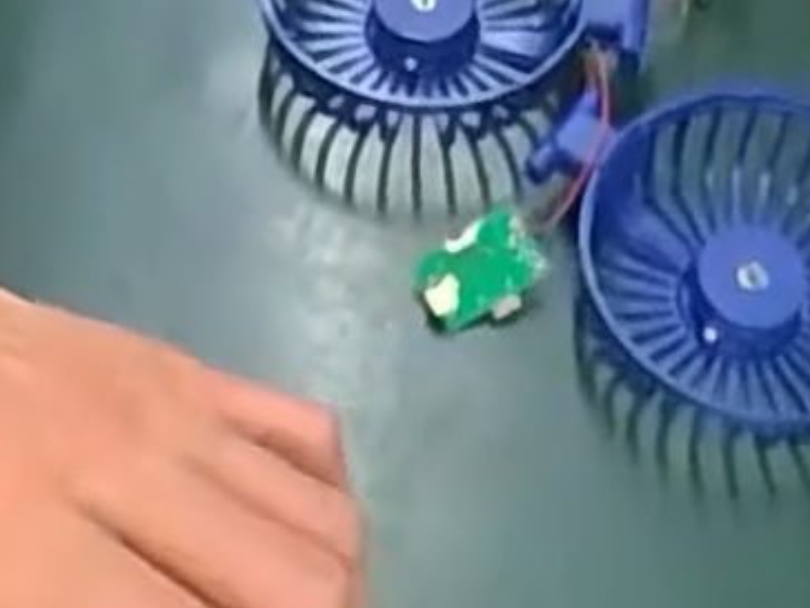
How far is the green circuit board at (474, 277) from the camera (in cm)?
38.9
